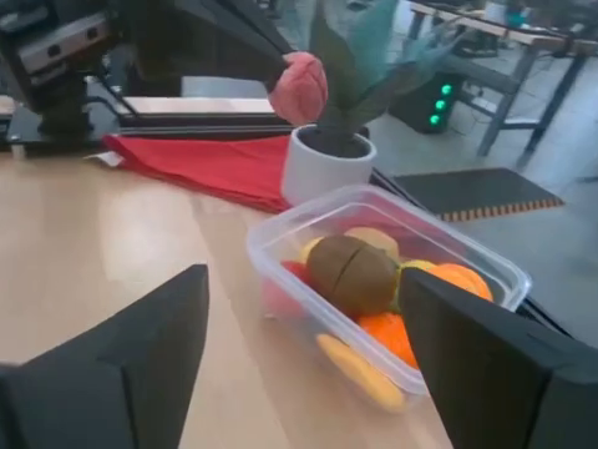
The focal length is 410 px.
Point [35, 97] closer than 10 cm to the lens? Return a boolean.
false
How far is point [427, 164] from me, looking through this camera in centimeters? No need to be exact.
~280 cm
I'd like the distance from the camera to point [417, 149]. Answer in centimeters. No need to be exact.
~300 cm
